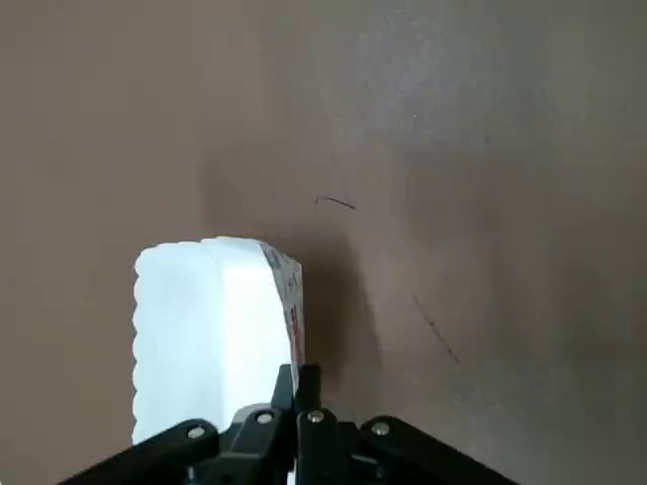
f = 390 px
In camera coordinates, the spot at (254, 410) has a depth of 11.2 cm.
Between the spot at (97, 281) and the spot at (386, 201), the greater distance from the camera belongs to the spot at (97, 281).
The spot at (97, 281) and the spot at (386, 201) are 20.3 cm apart.
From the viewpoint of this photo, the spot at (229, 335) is 18.3 cm away.
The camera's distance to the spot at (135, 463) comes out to 9.1 cm.
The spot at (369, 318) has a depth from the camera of 19.2 cm.
